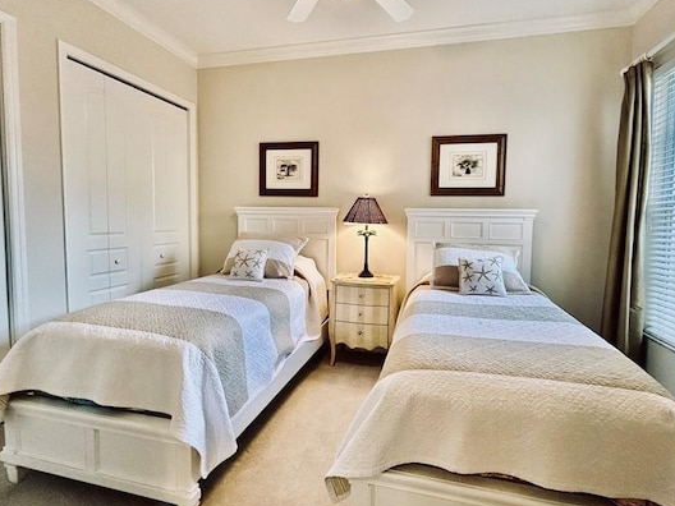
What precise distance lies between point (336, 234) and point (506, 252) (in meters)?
1.49

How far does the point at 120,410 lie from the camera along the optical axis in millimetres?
1583

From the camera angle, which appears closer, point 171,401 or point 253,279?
point 171,401

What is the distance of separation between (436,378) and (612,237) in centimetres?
213

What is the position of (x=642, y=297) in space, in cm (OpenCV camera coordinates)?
(210, 30, 228)

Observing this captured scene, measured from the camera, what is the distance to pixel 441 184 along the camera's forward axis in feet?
9.89

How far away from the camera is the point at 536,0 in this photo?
238 centimetres

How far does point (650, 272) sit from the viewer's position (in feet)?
7.54

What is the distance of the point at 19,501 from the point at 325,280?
88.7 inches

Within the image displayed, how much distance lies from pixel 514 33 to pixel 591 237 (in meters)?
1.80

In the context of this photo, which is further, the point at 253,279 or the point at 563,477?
the point at 253,279

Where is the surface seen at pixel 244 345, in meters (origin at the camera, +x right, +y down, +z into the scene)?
(-0.46, 0.47, 1.83)

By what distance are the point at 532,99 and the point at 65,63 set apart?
11.4 feet

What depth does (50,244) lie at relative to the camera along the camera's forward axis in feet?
7.97

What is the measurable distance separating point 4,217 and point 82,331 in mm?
1157

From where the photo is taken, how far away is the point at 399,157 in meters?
3.11

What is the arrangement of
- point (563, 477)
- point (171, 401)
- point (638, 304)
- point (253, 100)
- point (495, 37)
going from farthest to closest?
point (253, 100)
point (495, 37)
point (638, 304)
point (171, 401)
point (563, 477)

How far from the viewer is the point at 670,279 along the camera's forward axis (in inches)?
81.7

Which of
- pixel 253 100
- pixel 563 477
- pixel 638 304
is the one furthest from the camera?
pixel 253 100

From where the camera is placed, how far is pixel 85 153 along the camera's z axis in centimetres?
262

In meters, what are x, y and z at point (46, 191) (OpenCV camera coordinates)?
(-1.89, -0.41, 2.39)

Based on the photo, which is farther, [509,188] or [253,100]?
[253,100]

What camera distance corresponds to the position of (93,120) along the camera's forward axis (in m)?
2.66
